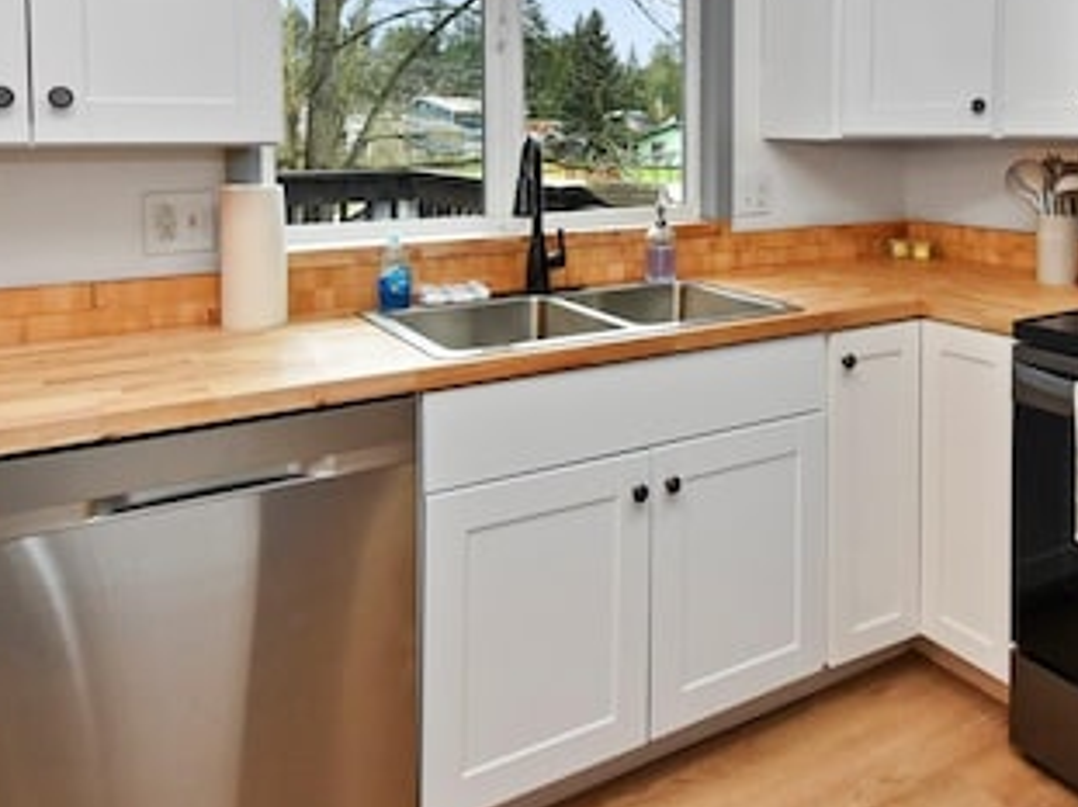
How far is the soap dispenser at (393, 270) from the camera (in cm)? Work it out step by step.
Edge pixels: (393, 236), (395, 312)
True size ≈ 15.9 cm
Size in the image = sqrt((395 - 393)^2 + (312 - 236)^2) = 76 px
Focal length ≈ 1080 px
Depth = focal length * true size / size in the image = 1080 * 15.9 / 76 = 225.9 cm
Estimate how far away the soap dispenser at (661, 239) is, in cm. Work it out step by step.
Edge pixels: (662, 196), (661, 284)
True size ≈ 21.6 cm
Size in the image = sqrt((662 - 661)^2 + (284 - 196)^2) = 88 px
Depth = focal length * true size / size in the image = 1080 * 21.6 / 88 = 265.1 cm
